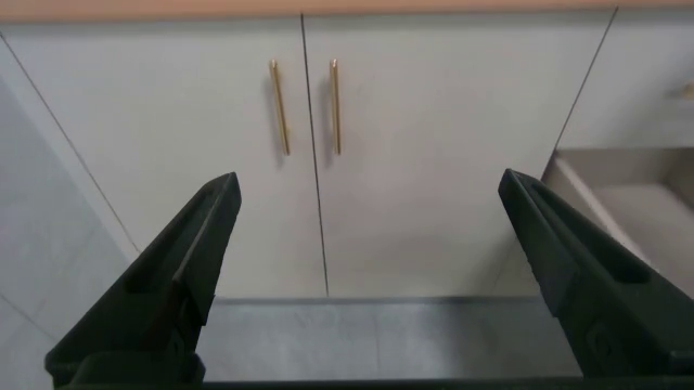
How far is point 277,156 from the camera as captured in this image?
52.7cm

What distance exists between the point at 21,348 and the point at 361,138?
1.769 feet

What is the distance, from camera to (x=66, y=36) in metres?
0.405

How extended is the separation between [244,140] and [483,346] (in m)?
0.702

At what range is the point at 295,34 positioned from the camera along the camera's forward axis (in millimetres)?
408

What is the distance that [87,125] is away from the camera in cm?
48.4

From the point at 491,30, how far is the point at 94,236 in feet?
2.223

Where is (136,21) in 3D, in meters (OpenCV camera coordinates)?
(-0.234, -0.201, 0.396)

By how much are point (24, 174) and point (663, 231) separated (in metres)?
0.992

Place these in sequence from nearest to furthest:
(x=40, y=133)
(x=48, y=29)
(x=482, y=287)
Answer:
(x=48, y=29), (x=40, y=133), (x=482, y=287)

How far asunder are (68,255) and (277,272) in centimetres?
34.8

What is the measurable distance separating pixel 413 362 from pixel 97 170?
2.381 ft

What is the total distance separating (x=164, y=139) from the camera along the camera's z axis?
50.1cm

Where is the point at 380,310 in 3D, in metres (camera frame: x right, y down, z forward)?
(0.090, 0.281, 0.895)

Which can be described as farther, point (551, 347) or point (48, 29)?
point (551, 347)

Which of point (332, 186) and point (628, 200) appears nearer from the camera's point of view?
point (332, 186)

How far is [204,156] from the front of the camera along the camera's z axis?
0.523m

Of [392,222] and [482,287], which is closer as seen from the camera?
[392,222]

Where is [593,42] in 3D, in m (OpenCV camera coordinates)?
(0.302, -0.190, 0.423)

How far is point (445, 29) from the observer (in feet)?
1.339

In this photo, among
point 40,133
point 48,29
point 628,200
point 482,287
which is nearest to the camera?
point 48,29

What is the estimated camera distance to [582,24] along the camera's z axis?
0.407m

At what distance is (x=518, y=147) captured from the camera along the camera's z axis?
1.725 feet
